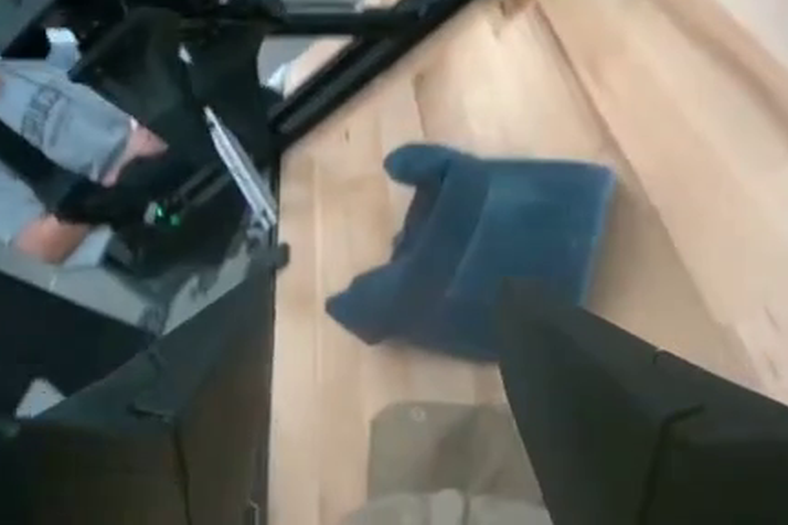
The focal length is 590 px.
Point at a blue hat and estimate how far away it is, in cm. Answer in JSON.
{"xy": [487, 249], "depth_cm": 35.7}
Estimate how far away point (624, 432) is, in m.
0.067
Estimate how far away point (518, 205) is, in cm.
35.7
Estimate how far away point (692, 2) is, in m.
0.393
